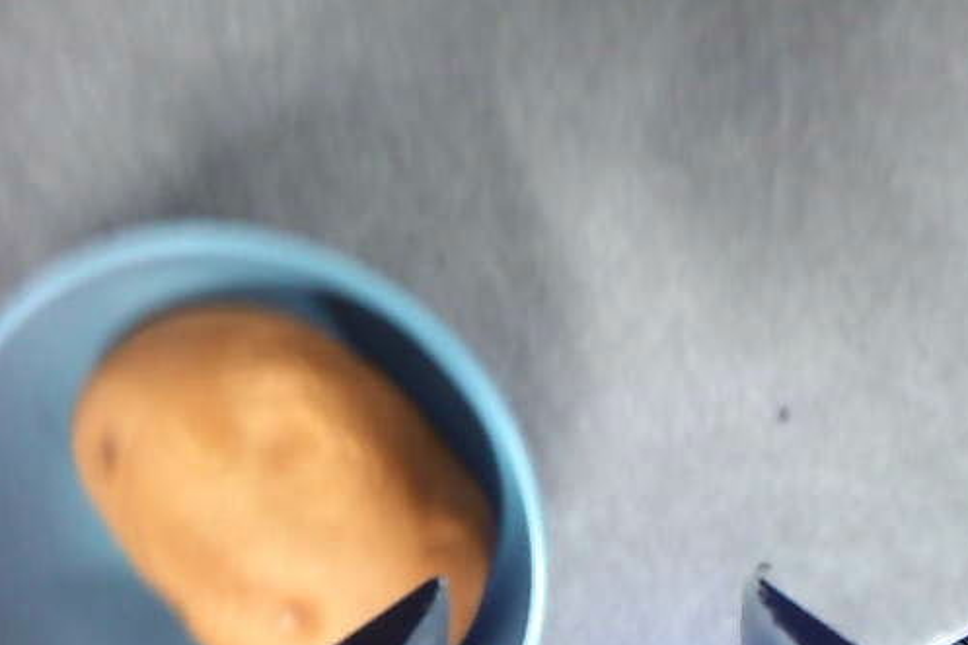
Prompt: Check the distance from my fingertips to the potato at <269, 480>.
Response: The potato at <269, 480> sits 7.6 cm from the gripper's fingertips.

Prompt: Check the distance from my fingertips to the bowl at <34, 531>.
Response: The bowl at <34, 531> sits 13.9 cm from the gripper's fingertips.

